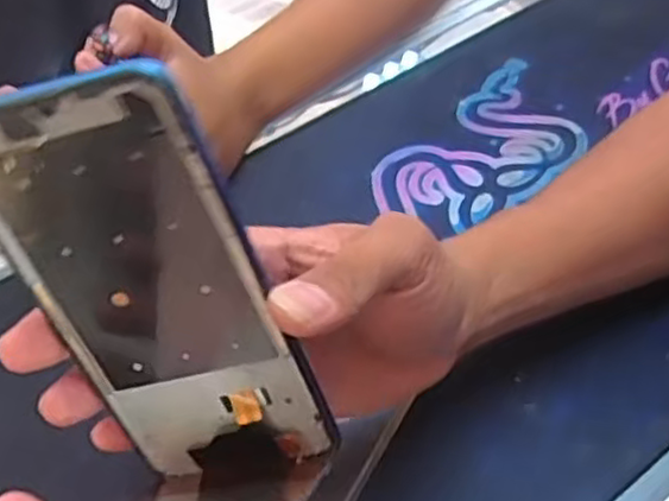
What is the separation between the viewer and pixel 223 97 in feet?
1.579

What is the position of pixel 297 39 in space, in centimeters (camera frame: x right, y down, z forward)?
(-2.3, -13.4, 51.6)

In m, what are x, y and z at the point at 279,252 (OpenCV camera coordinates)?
(-0.021, 0.001, 0.312)

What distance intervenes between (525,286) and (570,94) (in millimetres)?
228

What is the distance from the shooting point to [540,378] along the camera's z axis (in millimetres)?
413

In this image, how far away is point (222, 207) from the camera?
0.247 metres

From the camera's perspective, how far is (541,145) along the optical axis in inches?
20.15

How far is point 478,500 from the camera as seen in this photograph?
37.8 cm

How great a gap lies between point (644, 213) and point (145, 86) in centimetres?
25.9

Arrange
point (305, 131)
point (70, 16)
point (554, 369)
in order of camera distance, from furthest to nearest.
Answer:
point (70, 16)
point (305, 131)
point (554, 369)

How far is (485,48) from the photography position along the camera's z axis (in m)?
0.567

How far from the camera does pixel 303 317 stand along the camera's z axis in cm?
25.8

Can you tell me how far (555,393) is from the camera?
1.336 feet

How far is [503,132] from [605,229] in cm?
15.7

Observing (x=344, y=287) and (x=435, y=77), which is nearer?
(x=344, y=287)

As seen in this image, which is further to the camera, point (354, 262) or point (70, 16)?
point (70, 16)

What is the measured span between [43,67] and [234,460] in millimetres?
381

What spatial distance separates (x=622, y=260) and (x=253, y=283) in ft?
0.693

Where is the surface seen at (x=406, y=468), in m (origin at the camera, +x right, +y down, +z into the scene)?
(0.035, 0.106, 0.388)

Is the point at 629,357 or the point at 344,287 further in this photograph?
the point at 629,357

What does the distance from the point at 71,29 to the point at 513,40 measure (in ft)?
1.029

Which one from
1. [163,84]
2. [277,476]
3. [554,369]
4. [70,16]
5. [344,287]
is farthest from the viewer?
[70,16]

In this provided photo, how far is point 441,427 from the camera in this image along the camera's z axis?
1.301 feet
